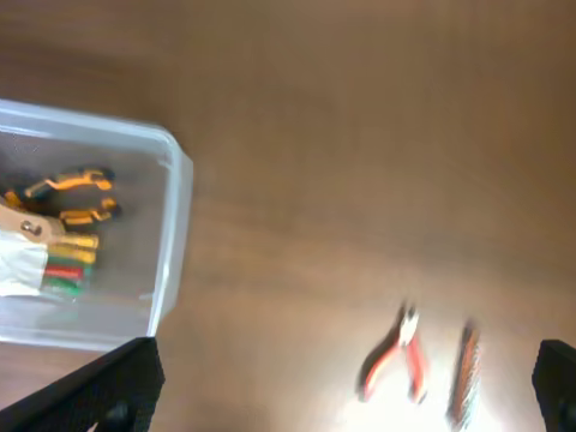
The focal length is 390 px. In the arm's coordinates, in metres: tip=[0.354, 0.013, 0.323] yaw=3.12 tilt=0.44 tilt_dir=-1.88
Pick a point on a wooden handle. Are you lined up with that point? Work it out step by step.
Wooden handle: pixel (41, 228)
Going straight down, the gripper lands at: (303, 243)
Gap right in the picture ~ -0.244 m
Gap up in the picture ~ 0.018 m
Picture right, in the arm's axes = (cos(yaw), sin(yaw)) = (cos(3.12), sin(3.12)) = (-1.000, 0.022)
Picture up, in the arm's axes = (-sin(yaw), cos(yaw)) = (-0.022, -1.000)
Move = gap right * picture right + gap up * picture up = -0.244 * (-1.000, 0.022) + 0.018 * (-0.022, -1.000) = (0.244, -0.023) m
Goal = tip + move = (0.354, 0.013) + (0.244, -0.023) = (0.598, -0.010) m
Distance to move = sqrt(0.244**2 + (-0.023)**2) = 0.245 m
Lined up (within 0.02 m)? 0.245 >= 0.02, so no
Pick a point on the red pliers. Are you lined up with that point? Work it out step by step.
Red pliers: pixel (401, 340)
Going straight down, the gripper lands at: (303, 243)
Gap right in the picture ~ 0.110 m
Gap up in the picture ~ -0.109 m
Picture right, in the arm's axes = (cos(yaw), sin(yaw)) = (cos(3.12), sin(3.12)) = (-1.000, 0.022)
Picture up, in the arm's axes = (-sin(yaw), cos(yaw)) = (-0.022, -1.000)
Move = gap right * picture right + gap up * picture up = 0.110 * (-1.000, 0.022) + (-0.109) * (-0.022, -1.000) = (-0.108, 0.111) m
Goal = tip + move = (0.354, 0.013) + (-0.108, 0.111) = (0.246, 0.124) m
Distance to move = sqrt((-0.108)**2 + 0.111**2) = 0.155 m
Lined up (within 0.02 m)? 0.155 >= 0.02, so no
